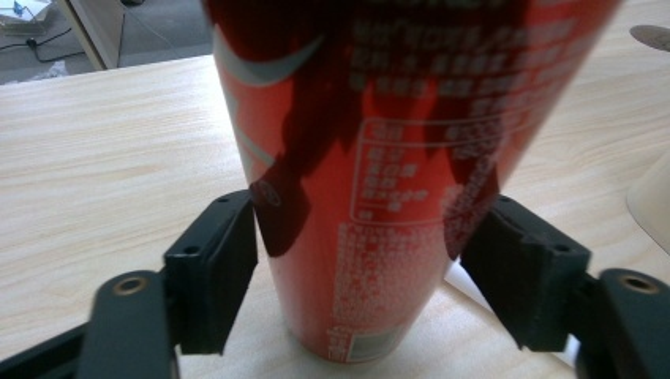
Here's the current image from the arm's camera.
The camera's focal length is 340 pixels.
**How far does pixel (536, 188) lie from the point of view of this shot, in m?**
0.188

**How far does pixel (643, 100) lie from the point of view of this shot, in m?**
0.244

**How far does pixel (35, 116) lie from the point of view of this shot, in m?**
0.214

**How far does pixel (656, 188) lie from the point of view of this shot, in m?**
0.165

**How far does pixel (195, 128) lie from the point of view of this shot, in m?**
0.211

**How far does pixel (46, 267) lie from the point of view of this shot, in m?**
0.151

